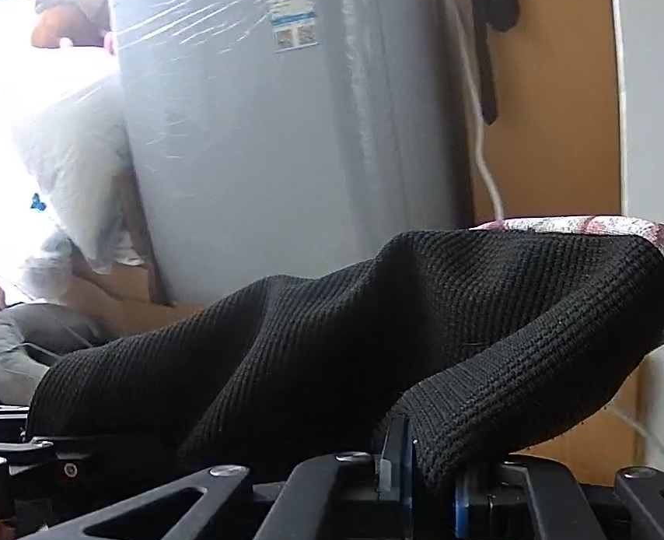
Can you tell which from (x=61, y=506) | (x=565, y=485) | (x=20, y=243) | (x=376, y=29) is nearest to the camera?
(x=565, y=485)

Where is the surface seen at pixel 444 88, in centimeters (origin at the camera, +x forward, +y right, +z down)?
(91.5, 18.0, -30.4)

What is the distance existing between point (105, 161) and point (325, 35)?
0.461 m

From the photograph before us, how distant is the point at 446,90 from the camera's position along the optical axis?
3.021 ft

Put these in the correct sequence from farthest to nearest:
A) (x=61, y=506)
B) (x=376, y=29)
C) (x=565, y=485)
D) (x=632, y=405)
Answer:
(x=376, y=29) > (x=632, y=405) > (x=61, y=506) > (x=565, y=485)

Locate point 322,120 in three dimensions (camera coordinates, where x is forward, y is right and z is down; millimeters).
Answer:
(753, -17, -199)

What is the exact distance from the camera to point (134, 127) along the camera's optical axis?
91.9 centimetres

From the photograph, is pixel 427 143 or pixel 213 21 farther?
pixel 427 143

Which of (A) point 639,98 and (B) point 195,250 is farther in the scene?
(B) point 195,250

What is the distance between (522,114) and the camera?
0.839 m

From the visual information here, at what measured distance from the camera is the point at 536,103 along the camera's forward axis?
82.2 cm

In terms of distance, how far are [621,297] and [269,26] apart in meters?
0.727

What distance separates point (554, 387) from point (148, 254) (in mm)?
982

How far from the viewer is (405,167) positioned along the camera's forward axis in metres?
0.837

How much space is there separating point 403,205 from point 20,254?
0.716 m

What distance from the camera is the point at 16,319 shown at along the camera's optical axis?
3.131ft

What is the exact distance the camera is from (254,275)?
898 mm

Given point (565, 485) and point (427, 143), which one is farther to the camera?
point (427, 143)

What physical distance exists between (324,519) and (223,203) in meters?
0.831

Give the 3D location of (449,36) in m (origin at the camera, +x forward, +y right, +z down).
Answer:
(0.888, 0.182, -0.388)

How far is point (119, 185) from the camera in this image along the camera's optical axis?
96.5 centimetres

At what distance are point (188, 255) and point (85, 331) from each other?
287mm

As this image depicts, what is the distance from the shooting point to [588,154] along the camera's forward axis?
0.830 metres
